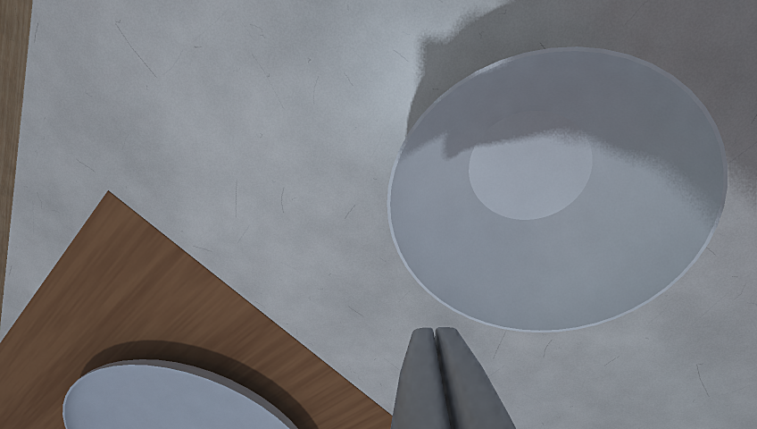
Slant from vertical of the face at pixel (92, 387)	62°
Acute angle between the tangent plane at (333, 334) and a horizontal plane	0°
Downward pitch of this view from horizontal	59°
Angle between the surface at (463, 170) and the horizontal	48°
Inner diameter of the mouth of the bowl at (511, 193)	12.5 cm
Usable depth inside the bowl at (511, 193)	4.6 cm
